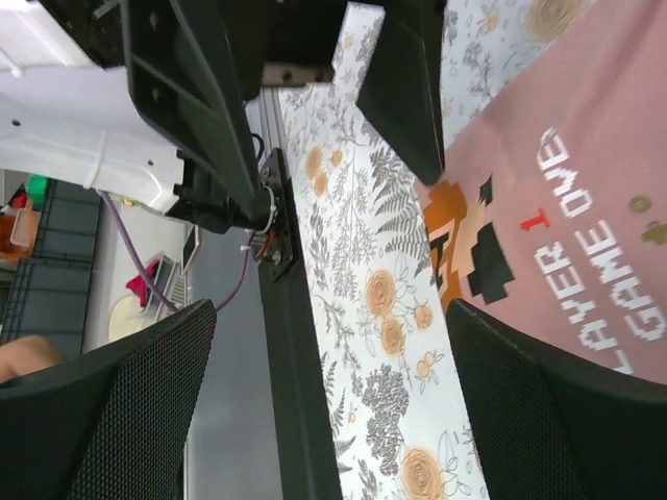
Operator: So which is further, the spot at pixel x=616, y=344 or the spot at pixel x=263, y=439? Tell me briefly.
Robot: Farther: the spot at pixel x=263, y=439
Operator: So which is further, the spot at pixel x=269, y=472 or the spot at pixel x=353, y=188? Tell me briefly.
Robot: Farther: the spot at pixel x=269, y=472
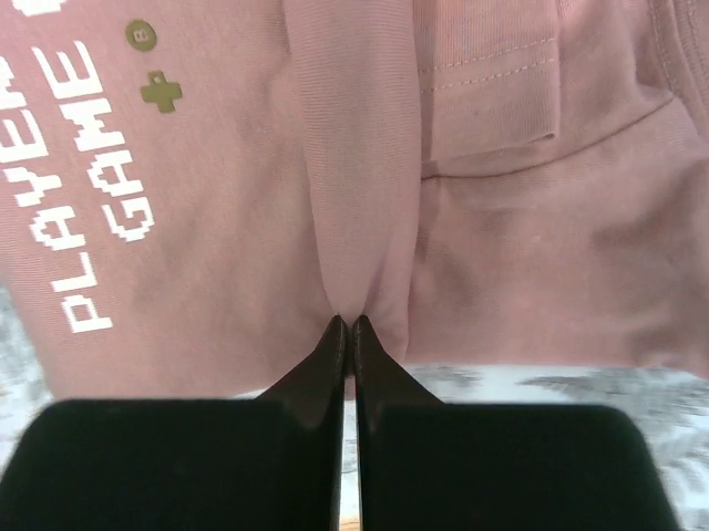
Operator: So which is further, the spot at pixel x=592, y=100 or the spot at pixel x=130, y=358? Tell me briefly.
Robot: Farther: the spot at pixel x=130, y=358
Operator: So which is further, the spot at pixel x=348, y=31 or the spot at pixel x=468, y=165? Tell me briefly.
Robot: Farther: the spot at pixel x=468, y=165
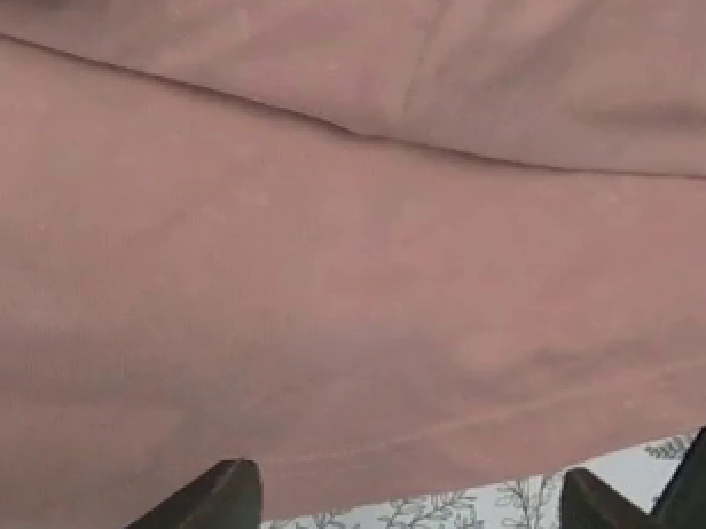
Operator: So which is further, the spot at pixel x=555, y=401 or the spot at pixel x=145, y=259? Tell me briefly.
Robot: Farther: the spot at pixel x=555, y=401
